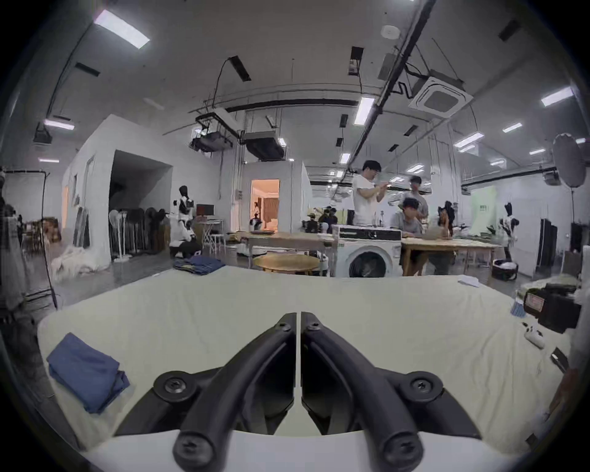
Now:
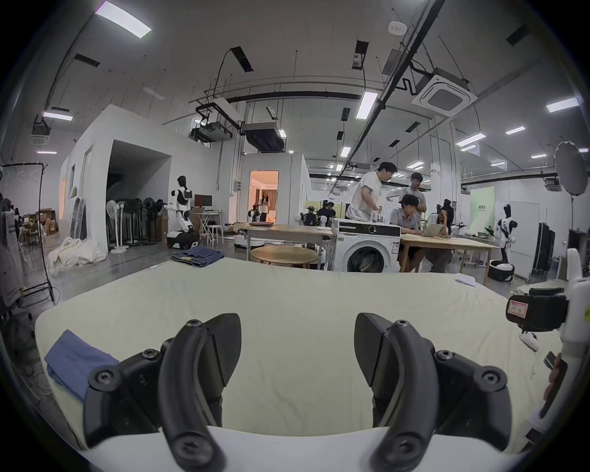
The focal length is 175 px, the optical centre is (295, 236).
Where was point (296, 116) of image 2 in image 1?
[295, 124]
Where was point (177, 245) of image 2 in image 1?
[180, 254]
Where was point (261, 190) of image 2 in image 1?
[262, 198]
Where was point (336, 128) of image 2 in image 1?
[335, 134]
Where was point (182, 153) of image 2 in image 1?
[183, 162]
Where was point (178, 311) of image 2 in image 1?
[179, 318]
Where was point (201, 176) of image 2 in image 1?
[203, 186]
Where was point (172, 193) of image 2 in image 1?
[174, 202]
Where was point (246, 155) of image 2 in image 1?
[246, 164]
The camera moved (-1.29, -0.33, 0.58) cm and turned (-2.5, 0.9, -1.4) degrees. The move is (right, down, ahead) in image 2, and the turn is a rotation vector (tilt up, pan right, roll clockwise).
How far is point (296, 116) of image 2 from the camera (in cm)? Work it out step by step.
Match in image 1: (295, 124)
Lens distortion: too large to triangulate
Depth by eye ≈ 638.2 cm
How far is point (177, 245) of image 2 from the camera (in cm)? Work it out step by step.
Match in image 1: (180, 254)
Lens distortion: too large to triangulate
Depth by eye ≈ 305.9 cm
